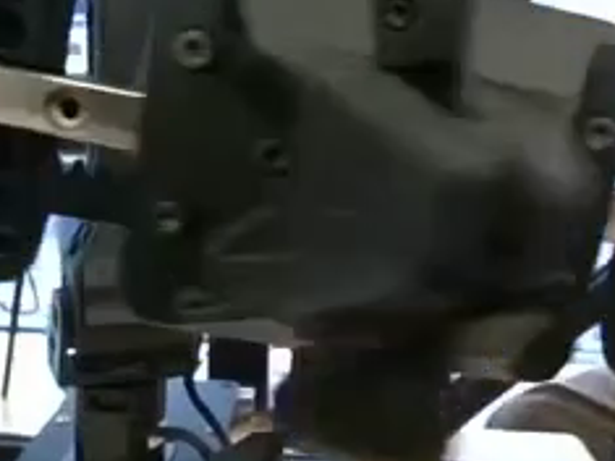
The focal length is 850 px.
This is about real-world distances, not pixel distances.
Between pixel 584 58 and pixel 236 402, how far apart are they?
21.30 inches

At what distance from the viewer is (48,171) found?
153mm

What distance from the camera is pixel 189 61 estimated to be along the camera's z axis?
129 millimetres

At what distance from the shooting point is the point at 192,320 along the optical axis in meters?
0.13

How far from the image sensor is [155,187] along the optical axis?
0.13 m

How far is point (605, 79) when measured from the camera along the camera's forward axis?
133 mm

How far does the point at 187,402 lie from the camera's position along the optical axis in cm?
61.0

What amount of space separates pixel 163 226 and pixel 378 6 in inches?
1.83

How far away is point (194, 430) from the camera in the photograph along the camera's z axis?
569 millimetres

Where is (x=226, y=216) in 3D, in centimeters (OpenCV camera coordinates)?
(-1.2, -0.2, 13.1)

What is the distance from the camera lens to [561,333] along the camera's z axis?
5.32 inches

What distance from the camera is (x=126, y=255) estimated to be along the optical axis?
5.26 inches

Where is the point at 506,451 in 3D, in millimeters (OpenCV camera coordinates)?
(150, 167, 617)

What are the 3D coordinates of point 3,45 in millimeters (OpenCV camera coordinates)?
(-51, -31, 150)
